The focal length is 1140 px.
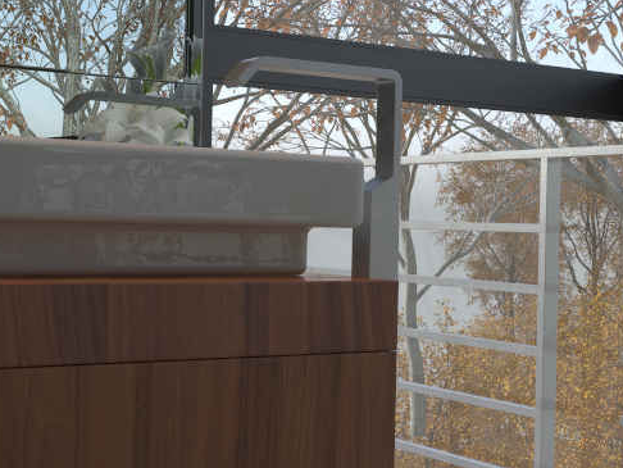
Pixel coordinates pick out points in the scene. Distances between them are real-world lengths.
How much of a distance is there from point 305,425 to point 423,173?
3.33 metres

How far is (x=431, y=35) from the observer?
14.0 metres

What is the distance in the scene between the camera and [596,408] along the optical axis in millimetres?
37430

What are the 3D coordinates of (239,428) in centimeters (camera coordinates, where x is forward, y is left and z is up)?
(125, 8, -21)

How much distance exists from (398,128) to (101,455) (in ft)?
2.23

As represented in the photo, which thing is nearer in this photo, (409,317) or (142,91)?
(142,91)

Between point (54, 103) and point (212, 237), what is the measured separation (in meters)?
0.40

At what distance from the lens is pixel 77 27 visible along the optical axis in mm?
1618

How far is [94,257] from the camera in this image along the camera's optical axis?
126 centimetres

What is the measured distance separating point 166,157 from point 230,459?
34 centimetres

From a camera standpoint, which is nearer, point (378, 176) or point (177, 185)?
point (177, 185)

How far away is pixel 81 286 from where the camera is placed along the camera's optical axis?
1130 mm

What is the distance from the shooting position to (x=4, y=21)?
1.53 metres

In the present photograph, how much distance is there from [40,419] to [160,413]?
0.45 feet

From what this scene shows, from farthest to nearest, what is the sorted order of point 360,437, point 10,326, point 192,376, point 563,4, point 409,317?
point 409,317 → point 563,4 → point 360,437 → point 192,376 → point 10,326

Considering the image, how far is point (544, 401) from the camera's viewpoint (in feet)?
23.5

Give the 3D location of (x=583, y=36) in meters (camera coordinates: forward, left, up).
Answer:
(11.29, -2.60, 1.90)

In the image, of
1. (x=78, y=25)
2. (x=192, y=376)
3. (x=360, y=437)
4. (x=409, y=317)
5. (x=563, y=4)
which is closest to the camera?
(x=192, y=376)

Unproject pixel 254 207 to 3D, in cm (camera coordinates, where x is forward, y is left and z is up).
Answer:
(132, 7, 3)

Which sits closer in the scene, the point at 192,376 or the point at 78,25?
the point at 192,376

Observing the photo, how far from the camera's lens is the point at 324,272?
752 cm

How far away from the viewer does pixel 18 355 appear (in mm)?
1093

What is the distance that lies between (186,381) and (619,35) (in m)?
4.15
